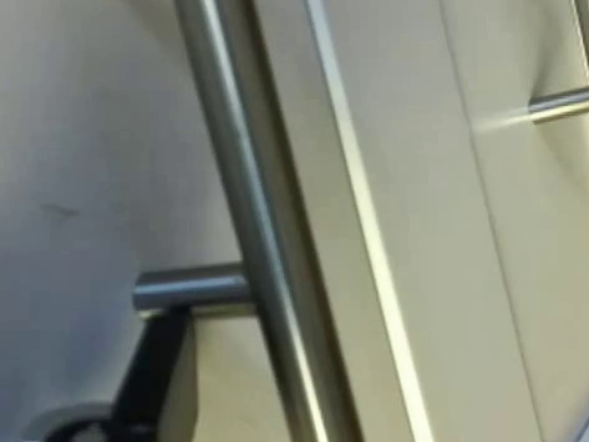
Input: What distance separates the surface at <442, 300> from the camera?
A: 5.8cm
B: 12.8cm
C: 28.0cm
Output: C
Input: For the surface at <575, 169> and the surface at <167, 293>, how much farther from the camera is the first?
A: 49.1cm
B: 23.6cm
Output: B
Input: Estimate the distance from the camera to the surface at <25, 89>.
A: 15.2cm
B: 9.5cm
C: 5.9cm
Output: A
Input: What depth would a depth sensor at the camera report for the surface at <405, 26>?
A: 28.1cm
B: 45.1cm
C: 17.5cm
Output: A
Input: How far away from the viewer does the surface at <346, 189> sit?
A: 44.5cm
B: 24.3cm
Output: B
Input: What's the distance to the surface at <415, 359> from the camera position?
A: 26.0cm
B: 37.3cm
Output: A
Input: Estimate, in the real 3D scene, the distance from the surface at <575, 169> to the surface at <25, 89>.
A: 29.6cm
B: 17.0cm
Output: A
